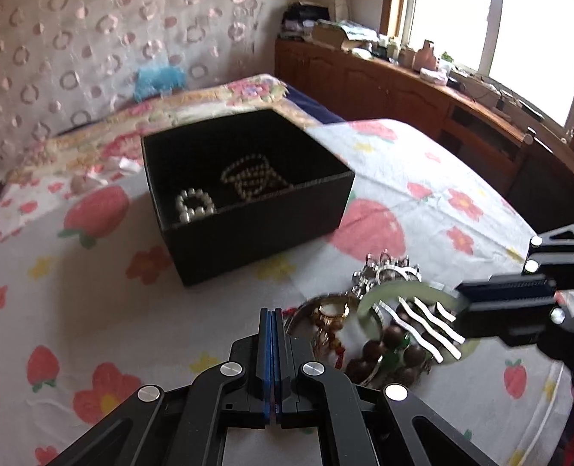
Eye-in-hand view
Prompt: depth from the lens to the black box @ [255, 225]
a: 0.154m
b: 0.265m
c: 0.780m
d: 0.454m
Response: a

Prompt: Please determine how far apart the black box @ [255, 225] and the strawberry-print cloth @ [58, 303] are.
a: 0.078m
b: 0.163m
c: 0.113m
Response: b

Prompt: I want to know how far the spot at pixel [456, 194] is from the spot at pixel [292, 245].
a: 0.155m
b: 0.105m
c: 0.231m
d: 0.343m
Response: c

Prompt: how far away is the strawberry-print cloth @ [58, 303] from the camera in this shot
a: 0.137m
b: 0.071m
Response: a

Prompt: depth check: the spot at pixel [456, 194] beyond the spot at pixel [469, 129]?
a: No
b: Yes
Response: a

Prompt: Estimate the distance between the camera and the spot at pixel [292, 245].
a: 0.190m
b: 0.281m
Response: a

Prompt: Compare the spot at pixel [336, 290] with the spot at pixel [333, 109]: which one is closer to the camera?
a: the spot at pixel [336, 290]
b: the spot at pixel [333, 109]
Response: a

